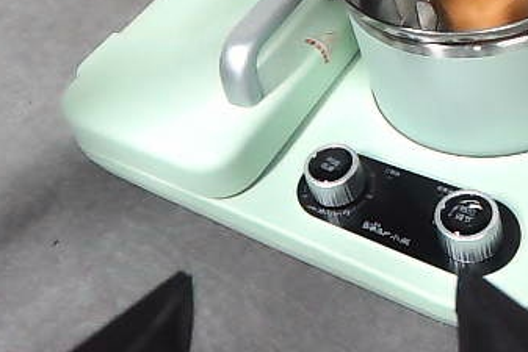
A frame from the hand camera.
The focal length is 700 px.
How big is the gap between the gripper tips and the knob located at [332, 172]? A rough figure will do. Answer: 0.27m.
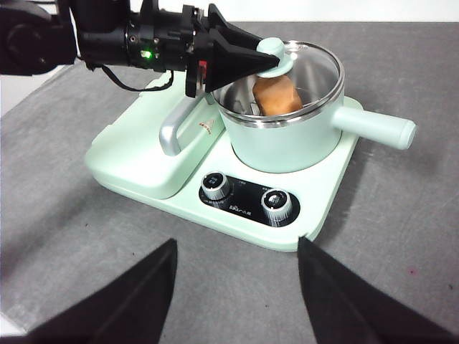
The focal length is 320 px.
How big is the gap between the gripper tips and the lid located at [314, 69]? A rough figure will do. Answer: 0.34m.
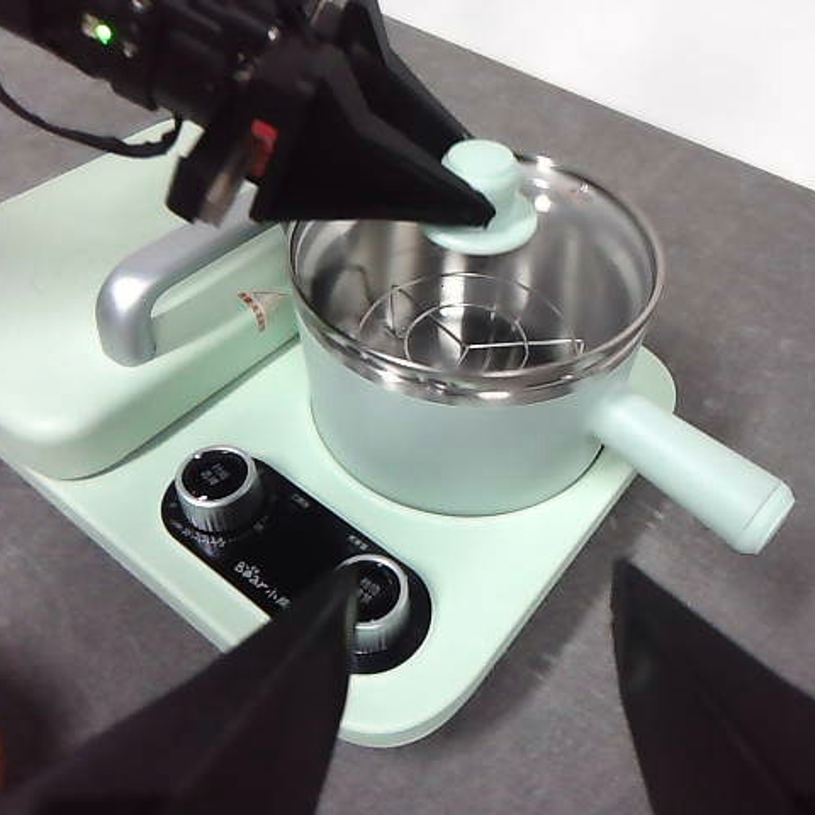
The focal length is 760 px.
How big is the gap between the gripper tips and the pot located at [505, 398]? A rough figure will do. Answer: 0.17m.
